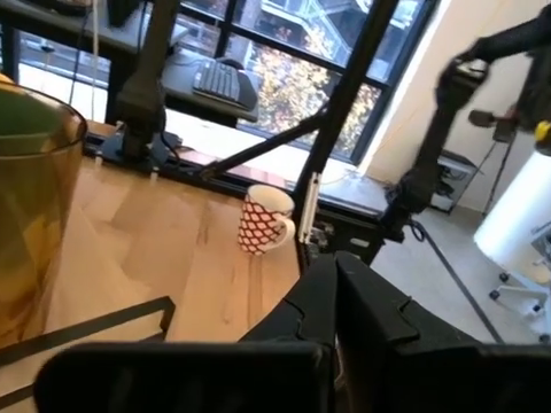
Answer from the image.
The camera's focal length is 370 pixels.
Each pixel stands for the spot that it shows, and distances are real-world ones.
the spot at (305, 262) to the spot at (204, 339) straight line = 0.28 m
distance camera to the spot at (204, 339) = 0.48 m
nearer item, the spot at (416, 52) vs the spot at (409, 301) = the spot at (409, 301)
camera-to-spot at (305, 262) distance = 0.71 m
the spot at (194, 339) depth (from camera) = 0.48 m
